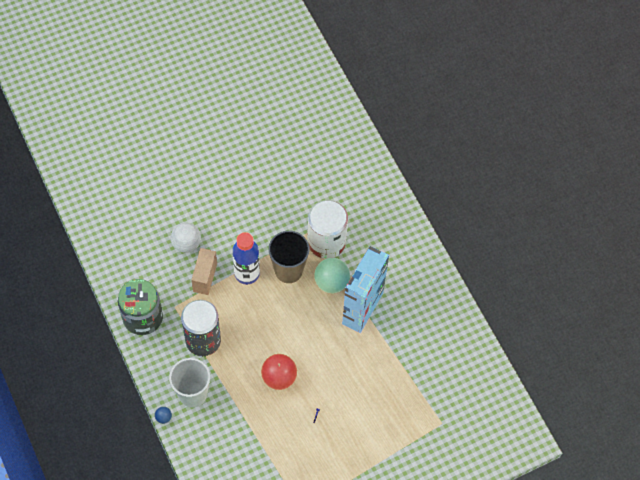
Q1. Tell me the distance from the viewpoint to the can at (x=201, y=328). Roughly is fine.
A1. Approx. 2.4 meters.

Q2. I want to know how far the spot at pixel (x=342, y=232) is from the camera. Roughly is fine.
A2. Approx. 2.6 meters.

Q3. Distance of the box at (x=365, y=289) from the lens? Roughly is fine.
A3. Approx. 2.4 meters.

